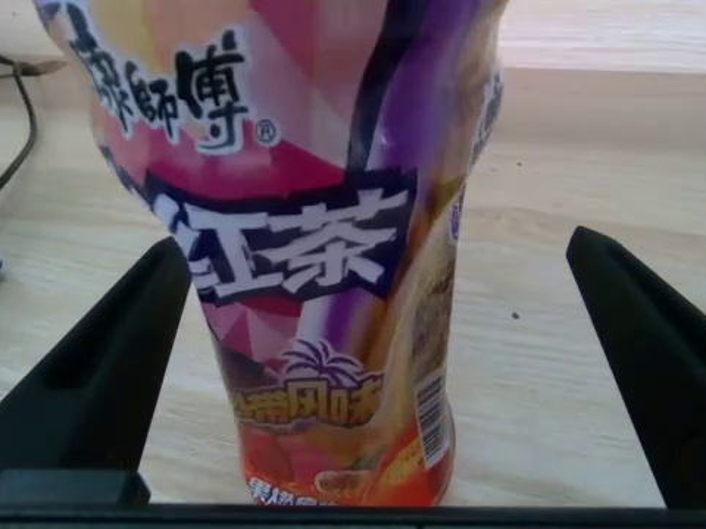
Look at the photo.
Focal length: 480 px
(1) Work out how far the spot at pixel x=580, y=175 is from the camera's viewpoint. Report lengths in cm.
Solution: Around 28.7 centimetres
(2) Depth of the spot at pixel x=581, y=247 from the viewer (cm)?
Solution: Around 11.7 centimetres
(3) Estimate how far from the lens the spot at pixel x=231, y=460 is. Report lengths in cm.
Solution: Around 17.5 centimetres
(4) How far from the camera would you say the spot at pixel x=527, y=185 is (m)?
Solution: Around 0.284 metres
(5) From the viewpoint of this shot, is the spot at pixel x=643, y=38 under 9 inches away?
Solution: No
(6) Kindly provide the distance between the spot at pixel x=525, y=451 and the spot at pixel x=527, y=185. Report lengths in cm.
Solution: Around 16.5 centimetres
